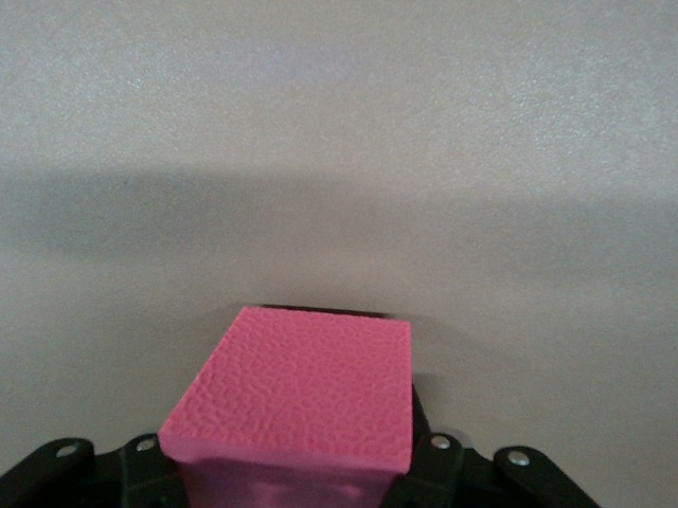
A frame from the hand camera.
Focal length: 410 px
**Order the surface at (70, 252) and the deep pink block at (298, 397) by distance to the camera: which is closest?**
deep pink block at (298, 397)

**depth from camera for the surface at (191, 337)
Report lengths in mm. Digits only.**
160

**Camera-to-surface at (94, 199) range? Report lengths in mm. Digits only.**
149

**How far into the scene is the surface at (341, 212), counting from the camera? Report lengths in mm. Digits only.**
145

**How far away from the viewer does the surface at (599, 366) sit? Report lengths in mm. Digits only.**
155

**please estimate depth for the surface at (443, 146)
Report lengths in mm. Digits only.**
139

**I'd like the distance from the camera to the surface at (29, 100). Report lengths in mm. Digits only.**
141

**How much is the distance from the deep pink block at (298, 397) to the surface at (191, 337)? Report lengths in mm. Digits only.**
71

